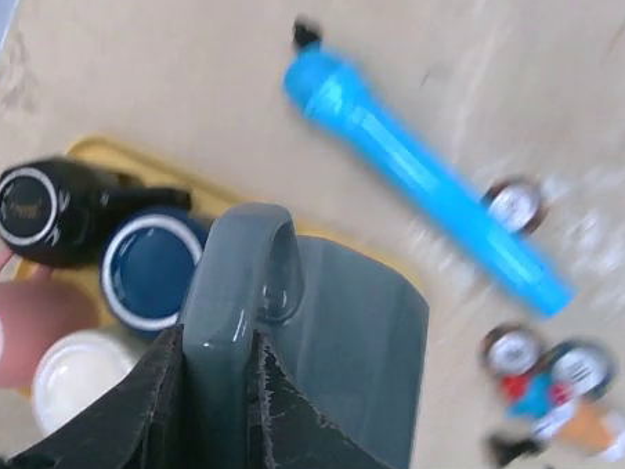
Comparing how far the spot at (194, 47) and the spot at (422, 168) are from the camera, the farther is the spot at (194, 47).
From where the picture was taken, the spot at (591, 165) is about 40.6 centimetres away.
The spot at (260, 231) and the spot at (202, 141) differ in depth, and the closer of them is the spot at (260, 231).
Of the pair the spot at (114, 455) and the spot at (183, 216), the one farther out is the spot at (183, 216).
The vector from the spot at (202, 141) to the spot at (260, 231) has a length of 33.2 centimetres.
